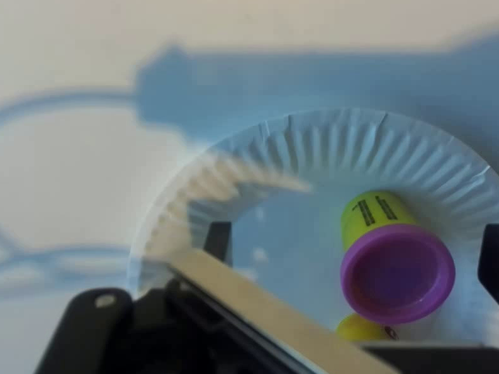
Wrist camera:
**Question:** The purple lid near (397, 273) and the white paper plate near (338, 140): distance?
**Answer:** 6.9 cm

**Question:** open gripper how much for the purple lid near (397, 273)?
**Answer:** 5.0 cm

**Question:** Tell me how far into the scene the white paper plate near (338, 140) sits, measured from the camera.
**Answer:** 22.8 cm

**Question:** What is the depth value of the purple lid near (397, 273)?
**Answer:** 21.2 cm

